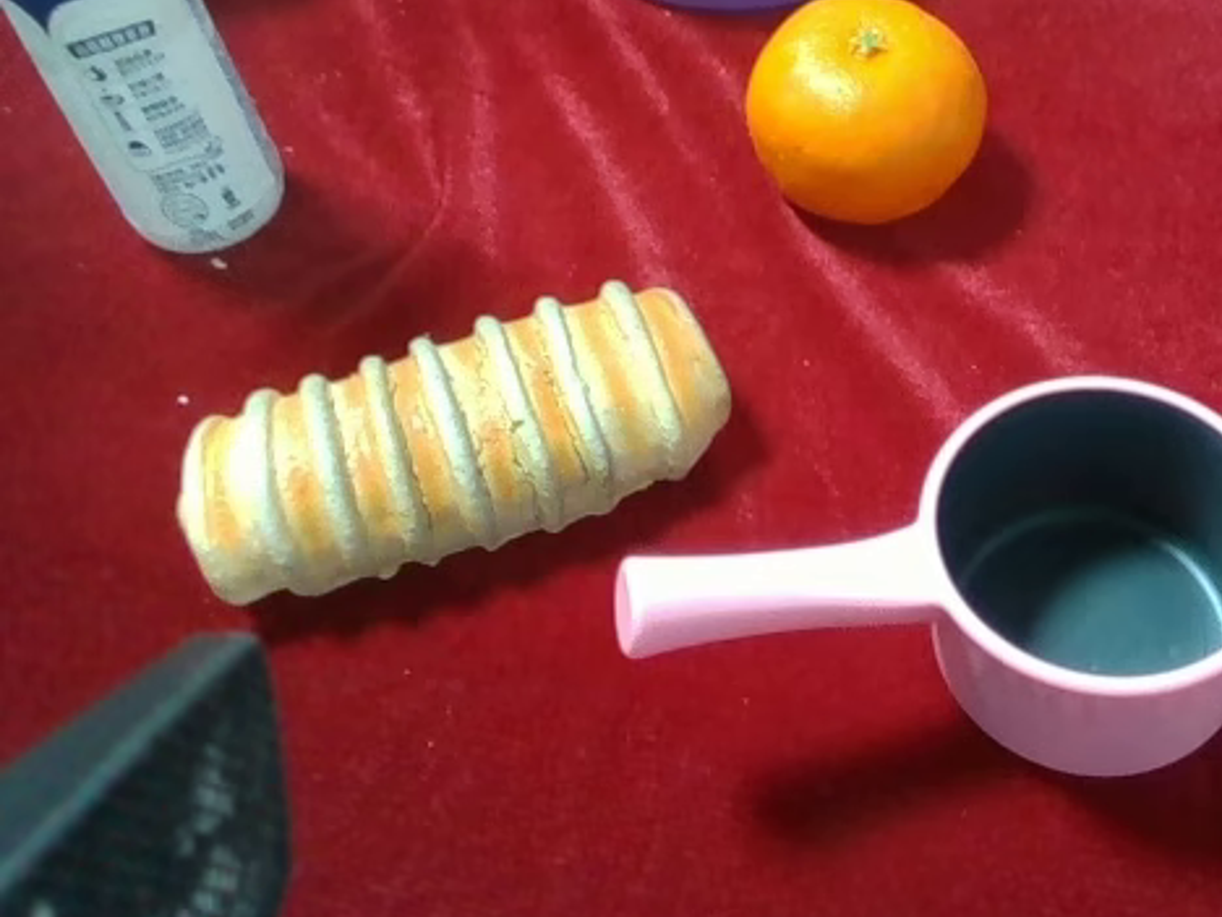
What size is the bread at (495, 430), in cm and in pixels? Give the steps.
Real span ~ 14.0 cm
Edges: (182, 531), (717, 360)
Apparent span = sqrt((717 - 182)**2 + (531 - 360)**2) = 562 px
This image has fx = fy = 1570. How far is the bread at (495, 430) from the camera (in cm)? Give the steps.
Depth = focal length * real span / apparent span = 1570 * 14.0 / 562 = 39.1 cm
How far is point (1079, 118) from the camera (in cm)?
53.2
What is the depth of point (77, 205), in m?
0.52
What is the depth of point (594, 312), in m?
0.43
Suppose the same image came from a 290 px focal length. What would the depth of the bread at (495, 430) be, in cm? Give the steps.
Depth = focal length * real span / apparent span = 290 * 14.0 / 562 = 7.2 cm
